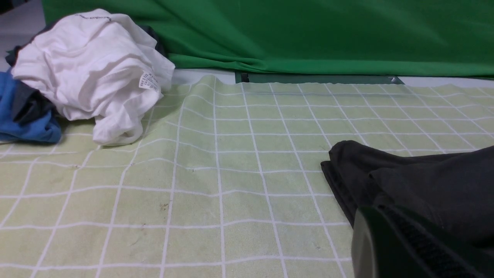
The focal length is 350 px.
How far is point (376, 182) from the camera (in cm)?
33.7
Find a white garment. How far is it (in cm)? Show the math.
Location: (86, 62)
Edges: (49, 29), (149, 109)
Apparent span = sqrt((149 - 49)^2 + (109 - 29)^2) = 128 px
Real span: about 16.8 cm
Depth = focal length * real span / apparent span = 350 * 16.8 / 128 = 45.9 cm
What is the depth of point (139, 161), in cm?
37.1
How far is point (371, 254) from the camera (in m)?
0.095
